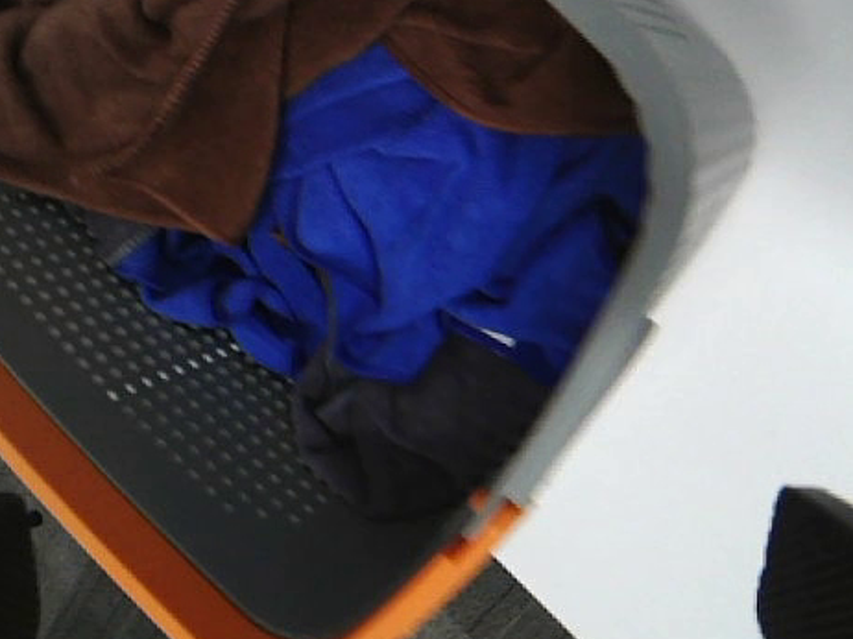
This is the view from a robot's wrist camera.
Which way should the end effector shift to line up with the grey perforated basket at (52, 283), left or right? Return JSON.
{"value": "left"}
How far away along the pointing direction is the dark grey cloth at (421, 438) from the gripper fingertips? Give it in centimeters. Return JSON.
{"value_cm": 26.7}
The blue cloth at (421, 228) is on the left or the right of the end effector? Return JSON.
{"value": "right"}
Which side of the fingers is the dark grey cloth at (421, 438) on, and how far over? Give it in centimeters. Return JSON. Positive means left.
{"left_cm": -1.4}
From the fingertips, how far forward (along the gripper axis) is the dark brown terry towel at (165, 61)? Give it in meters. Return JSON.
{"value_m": 0.291}
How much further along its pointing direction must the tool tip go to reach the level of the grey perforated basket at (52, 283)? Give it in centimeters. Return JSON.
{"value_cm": 32.0}
